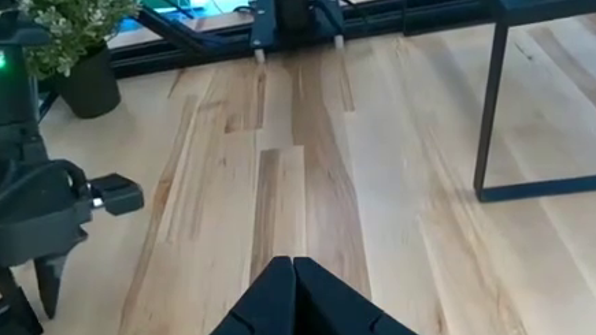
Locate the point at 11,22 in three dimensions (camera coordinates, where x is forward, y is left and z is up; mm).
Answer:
(269, 181, 92)

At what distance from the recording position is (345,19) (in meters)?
0.62

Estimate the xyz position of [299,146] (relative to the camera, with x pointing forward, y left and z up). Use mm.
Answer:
(448, 0, 20)

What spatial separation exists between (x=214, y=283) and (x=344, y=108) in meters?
0.25

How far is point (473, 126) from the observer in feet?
1.42

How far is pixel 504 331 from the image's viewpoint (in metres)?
0.27

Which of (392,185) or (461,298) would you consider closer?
(461,298)

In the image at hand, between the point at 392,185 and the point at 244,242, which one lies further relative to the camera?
the point at 392,185

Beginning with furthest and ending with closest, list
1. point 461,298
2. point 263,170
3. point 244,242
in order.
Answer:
1. point 263,170
2. point 244,242
3. point 461,298

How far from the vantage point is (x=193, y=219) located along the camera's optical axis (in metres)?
0.39

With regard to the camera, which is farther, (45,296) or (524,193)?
(524,193)

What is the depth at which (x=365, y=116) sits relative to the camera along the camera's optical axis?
47.1cm

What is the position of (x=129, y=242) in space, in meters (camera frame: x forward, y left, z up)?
(0.375, 0.148, -0.066)

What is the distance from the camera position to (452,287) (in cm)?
30.2

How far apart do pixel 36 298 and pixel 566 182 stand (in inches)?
16.93

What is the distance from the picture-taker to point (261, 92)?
0.54 m

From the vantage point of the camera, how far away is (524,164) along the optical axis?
384 millimetres

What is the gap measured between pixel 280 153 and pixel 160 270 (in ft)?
0.54

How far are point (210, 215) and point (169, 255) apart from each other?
52mm

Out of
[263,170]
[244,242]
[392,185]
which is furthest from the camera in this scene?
[263,170]

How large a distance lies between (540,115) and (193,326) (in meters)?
0.36

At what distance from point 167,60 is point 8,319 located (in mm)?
417

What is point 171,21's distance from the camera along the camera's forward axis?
60.0 cm
